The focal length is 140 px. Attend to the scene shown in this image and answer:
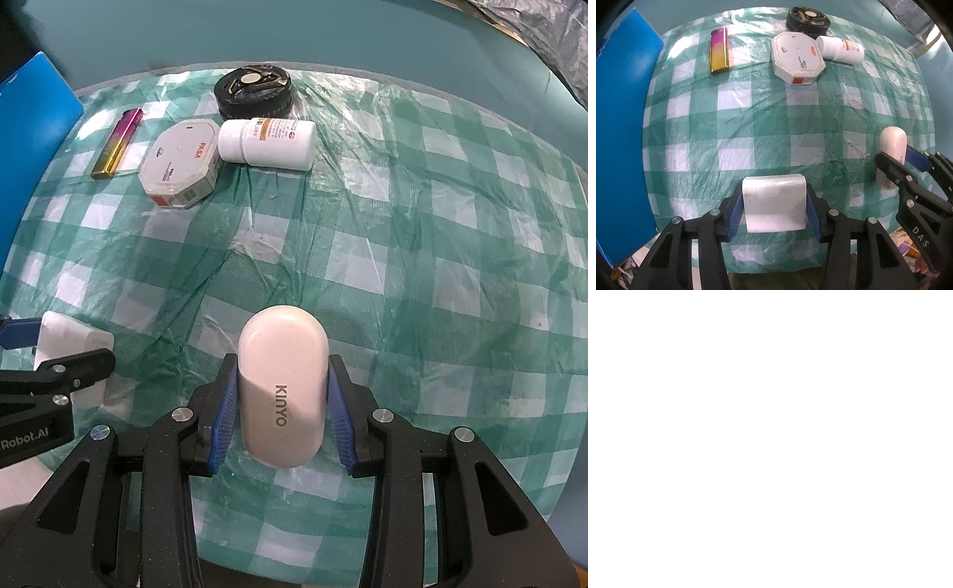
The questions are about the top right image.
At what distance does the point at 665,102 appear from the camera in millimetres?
120

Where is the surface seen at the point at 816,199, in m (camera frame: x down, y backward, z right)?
(0.036, -0.091, 0.031)

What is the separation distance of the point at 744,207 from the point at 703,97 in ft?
0.379

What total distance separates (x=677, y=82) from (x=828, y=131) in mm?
185

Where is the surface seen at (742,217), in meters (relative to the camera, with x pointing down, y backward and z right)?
(0.067, -0.122, -0.031)

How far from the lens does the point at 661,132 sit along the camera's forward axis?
119mm

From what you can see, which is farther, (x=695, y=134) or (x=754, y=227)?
(x=695, y=134)

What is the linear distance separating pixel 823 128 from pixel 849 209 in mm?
98

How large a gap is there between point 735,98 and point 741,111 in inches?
0.62

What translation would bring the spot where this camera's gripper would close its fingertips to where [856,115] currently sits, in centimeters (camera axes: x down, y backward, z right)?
(-7.4, -0.2, 9.4)

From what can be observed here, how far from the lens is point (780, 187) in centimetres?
10.2

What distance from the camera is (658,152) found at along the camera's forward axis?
0.388ft

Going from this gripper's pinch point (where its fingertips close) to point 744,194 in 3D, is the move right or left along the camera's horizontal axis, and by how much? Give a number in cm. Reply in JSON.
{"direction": "left", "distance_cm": 2.3}

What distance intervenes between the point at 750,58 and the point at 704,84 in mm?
58

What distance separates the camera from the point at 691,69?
0.122 metres

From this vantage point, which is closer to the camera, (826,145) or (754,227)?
(754,227)

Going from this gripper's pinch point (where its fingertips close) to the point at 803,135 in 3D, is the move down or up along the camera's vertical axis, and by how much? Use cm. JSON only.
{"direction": "up", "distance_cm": 4.8}

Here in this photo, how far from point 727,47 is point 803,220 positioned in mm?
194

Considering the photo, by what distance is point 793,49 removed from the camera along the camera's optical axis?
0.109 meters

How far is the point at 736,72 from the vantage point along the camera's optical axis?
125mm

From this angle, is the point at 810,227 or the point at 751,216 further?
the point at 810,227

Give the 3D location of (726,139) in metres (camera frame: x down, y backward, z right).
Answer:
(-0.010, -0.124, -0.045)

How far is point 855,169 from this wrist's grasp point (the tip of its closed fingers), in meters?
0.091

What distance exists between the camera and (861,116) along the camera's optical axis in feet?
0.435

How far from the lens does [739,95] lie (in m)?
0.125
